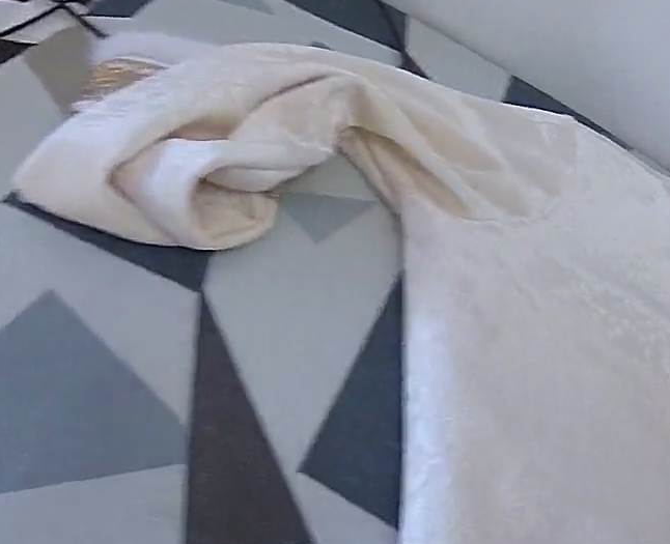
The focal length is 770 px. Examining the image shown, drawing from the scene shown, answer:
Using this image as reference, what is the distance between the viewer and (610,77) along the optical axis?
1.880ft

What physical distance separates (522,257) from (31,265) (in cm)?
25.7

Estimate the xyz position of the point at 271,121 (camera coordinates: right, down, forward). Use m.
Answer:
(-0.030, -0.075, 0.379)

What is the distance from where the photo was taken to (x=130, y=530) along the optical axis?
269 millimetres

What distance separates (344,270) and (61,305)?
0.141 m

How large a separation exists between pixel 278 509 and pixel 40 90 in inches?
10.96

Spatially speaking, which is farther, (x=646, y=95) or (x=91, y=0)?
(x=646, y=95)

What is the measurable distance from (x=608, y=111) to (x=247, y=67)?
334mm

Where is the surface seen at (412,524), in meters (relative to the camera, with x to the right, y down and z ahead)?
(0.032, 0.100, 0.296)

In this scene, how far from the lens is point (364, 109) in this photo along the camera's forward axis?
42.0 cm

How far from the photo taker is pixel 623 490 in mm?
342

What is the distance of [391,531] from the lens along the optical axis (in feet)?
0.991

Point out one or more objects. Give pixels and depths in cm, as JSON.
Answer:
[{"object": "cream garment", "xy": [641, 390], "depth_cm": 39.1}, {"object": "bunched sleeve", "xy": [203, 163], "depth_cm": 32.2}]

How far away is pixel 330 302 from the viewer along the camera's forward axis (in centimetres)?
37.3

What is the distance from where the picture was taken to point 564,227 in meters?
0.463

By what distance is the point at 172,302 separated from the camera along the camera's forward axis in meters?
0.345

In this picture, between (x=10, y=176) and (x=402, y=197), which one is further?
(x=402, y=197)

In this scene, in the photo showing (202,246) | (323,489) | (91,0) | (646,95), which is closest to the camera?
(323,489)
